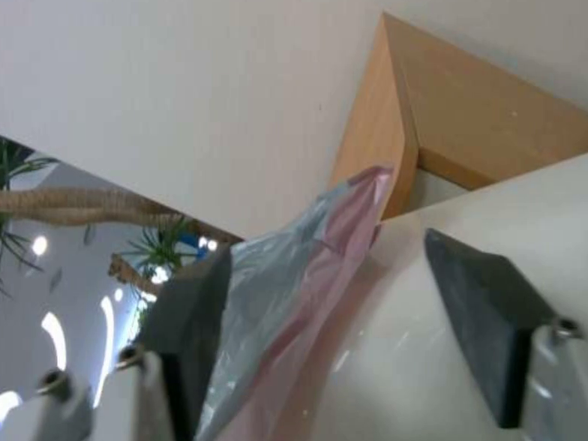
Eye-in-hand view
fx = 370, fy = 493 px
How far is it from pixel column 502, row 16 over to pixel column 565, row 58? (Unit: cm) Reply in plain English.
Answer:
The real-world distance between pixel column 502, row 16 and pixel column 565, row 58 is approximately 11.6 centimeters.
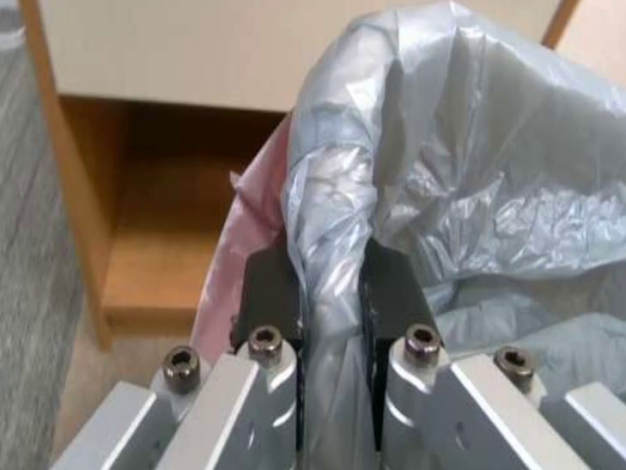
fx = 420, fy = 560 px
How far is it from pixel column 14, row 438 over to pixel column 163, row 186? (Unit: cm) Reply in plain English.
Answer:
The real-world distance between pixel column 14, row 438 and pixel column 163, row 186 is approximately 27.2 centimeters.
